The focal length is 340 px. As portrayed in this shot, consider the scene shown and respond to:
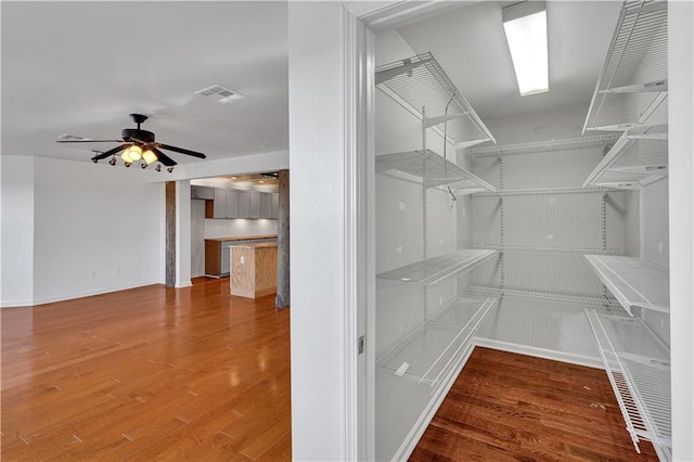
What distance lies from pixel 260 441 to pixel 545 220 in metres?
3.16

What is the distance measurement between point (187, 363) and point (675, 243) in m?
3.45

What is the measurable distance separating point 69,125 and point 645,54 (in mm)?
5087

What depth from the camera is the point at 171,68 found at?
249cm

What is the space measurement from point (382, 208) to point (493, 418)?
1672 mm

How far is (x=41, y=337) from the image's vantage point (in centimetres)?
382

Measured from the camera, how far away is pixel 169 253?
265 inches

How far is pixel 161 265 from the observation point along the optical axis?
7020 millimetres

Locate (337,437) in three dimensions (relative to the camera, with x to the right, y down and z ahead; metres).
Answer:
(-0.03, 0.72, 1.18)

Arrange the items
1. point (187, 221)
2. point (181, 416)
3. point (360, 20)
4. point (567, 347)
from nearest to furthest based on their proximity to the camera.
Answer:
point (360, 20), point (181, 416), point (567, 347), point (187, 221)

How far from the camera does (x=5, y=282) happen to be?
16.8 feet

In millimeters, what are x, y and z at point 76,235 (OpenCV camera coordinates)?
(-4558, 82, 5719)

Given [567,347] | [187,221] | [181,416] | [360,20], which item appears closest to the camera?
[360,20]

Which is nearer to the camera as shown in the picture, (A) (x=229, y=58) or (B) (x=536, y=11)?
(B) (x=536, y=11)

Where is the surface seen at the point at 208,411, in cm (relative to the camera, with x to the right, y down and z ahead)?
(-95, 125, 234)

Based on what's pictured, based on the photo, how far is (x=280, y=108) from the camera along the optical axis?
343 centimetres

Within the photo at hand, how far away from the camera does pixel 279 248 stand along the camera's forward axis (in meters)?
5.25

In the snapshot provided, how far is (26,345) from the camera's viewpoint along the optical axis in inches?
142

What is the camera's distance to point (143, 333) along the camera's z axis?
3963 millimetres

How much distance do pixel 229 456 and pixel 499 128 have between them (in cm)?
374

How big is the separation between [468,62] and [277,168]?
363 centimetres

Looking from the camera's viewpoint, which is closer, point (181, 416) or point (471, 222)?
point (181, 416)

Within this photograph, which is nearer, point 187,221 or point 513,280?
point 513,280
